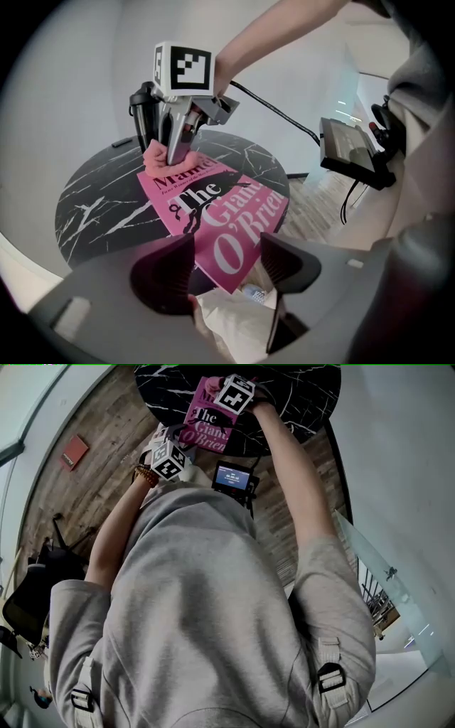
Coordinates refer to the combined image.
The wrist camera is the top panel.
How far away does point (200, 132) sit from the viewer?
598 millimetres

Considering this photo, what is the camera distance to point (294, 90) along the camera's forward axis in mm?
791

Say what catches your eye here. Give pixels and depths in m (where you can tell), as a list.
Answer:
- round black white-veined marble tabletop [92, 206]
- glossy magenta paperback book [224, 218]: 0.134 m

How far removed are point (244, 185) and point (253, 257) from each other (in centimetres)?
12.0

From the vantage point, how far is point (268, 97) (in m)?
0.814

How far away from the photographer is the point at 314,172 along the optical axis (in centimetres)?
137.3

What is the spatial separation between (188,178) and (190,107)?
11.8 centimetres

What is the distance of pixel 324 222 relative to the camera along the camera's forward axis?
0.927 m

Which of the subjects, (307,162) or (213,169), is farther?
(307,162)

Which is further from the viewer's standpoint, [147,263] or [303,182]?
[303,182]

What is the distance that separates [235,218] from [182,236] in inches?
2.91

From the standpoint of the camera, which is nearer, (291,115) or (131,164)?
(131,164)

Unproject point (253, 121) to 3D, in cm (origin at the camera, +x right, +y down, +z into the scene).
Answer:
(23.1, -57.2, 92.9)

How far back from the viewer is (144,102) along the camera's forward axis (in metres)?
0.196

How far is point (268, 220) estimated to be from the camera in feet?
0.451

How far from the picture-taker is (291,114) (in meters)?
0.938

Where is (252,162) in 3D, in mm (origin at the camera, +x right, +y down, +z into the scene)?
(76, -63, 339)

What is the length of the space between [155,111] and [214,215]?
1.068 feet
